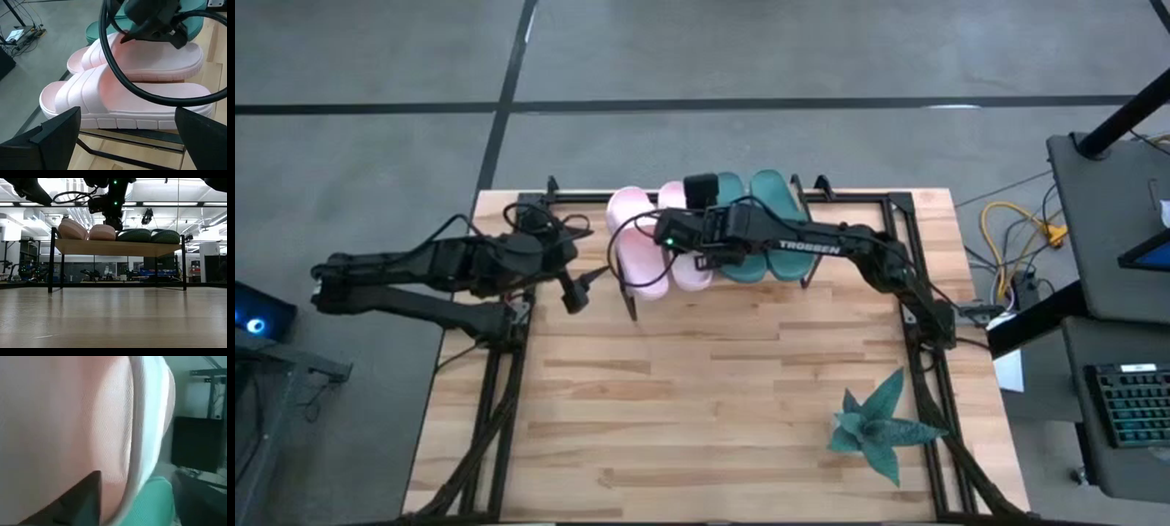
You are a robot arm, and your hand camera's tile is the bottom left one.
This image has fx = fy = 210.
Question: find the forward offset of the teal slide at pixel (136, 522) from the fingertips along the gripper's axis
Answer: The remaining forward travel before the fingers are even with the teal slide at pixel (136, 522) is 51 mm.

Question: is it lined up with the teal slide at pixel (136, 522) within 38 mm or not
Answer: no

